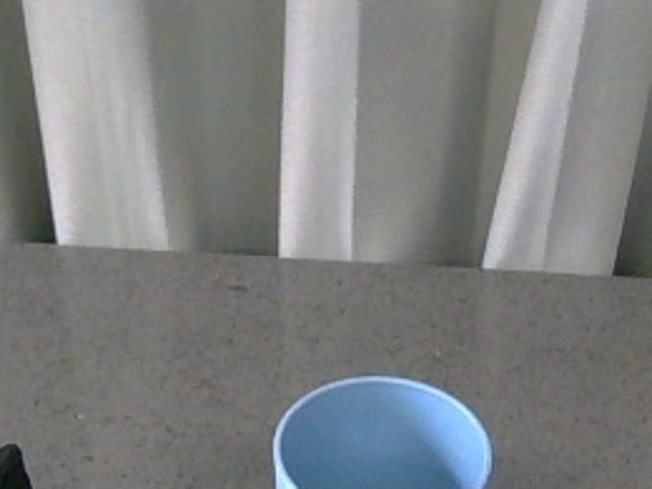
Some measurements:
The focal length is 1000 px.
### Which of point [552, 465] or point [264, 337] is the shorter distance from the camera?
point [552, 465]

### how far is point [302, 239] from point [264, 337] in real life
I need it in centimetres.
approx. 9.3 cm

### Estimate depth: point [61, 470]. I need it in centimetres.
approx. 49.3 cm

### Give the depth of point [457, 28] relative to the camera. I need it in centimetres.
approx. 59.6 cm

### How far into the scene is point [23, 292], counting from the camera? I need it in centimetres.
approx. 63.4 cm

